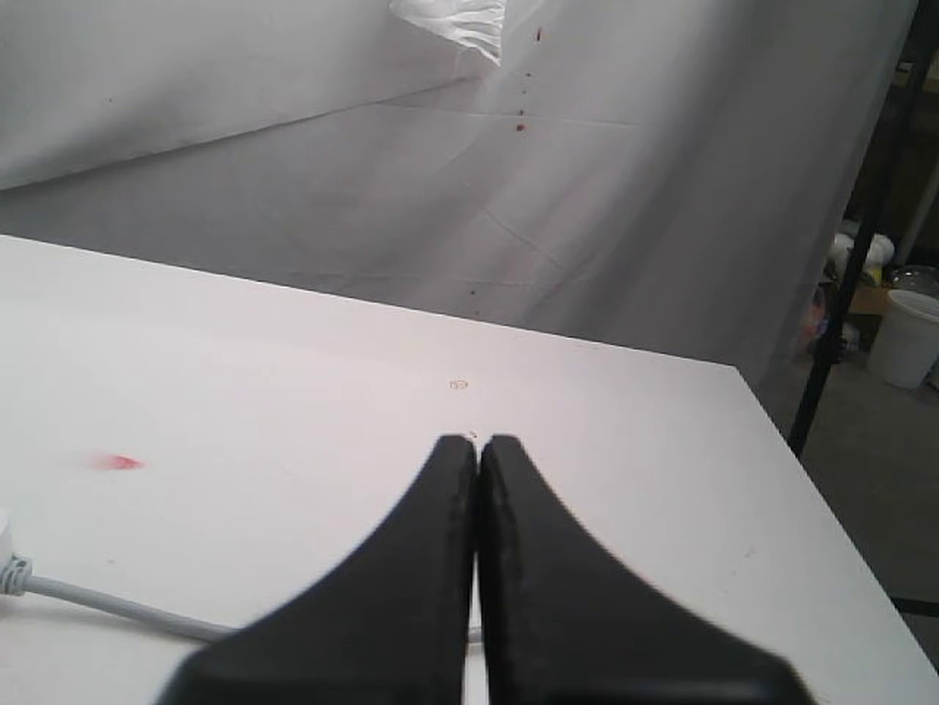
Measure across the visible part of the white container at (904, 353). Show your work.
Physical span: about 34.1 cm
Opposite edges: (895, 385), (922, 294)
Span in pixels = sqrt((922 - 895)^2 + (385 - 294)^2) = 95 px
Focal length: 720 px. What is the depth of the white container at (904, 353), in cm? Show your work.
Distance = focal length * physical span / span in pixels = 720 * 34.1 / 95 = 258.4 cm
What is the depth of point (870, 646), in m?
0.404
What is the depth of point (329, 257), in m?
1.028
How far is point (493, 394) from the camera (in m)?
0.584
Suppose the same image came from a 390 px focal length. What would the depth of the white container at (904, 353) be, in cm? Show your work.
Distance = focal length * physical span / span in pixels = 390 * 34.1 / 95 = 140.0 cm
